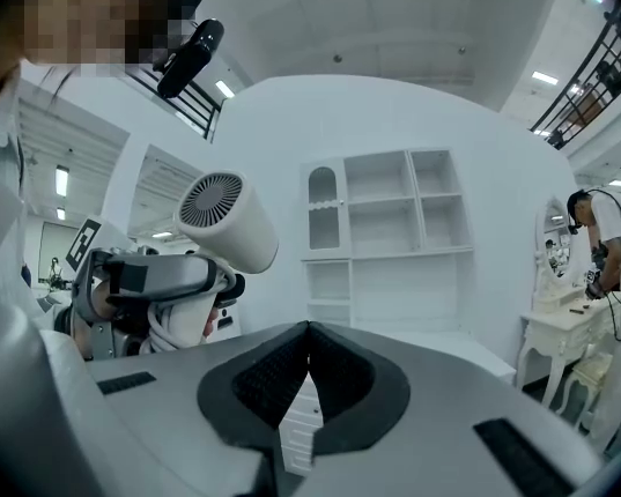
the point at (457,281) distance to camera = 37.7 inches
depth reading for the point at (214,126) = 79.9 inches
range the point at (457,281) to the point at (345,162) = 43.3 inches
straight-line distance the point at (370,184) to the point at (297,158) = 26.2 inches
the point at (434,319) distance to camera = 38.7 inches
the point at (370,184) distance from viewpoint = 47.0 inches
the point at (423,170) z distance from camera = 42.2 inches
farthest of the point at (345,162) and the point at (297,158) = The point at (297,158)
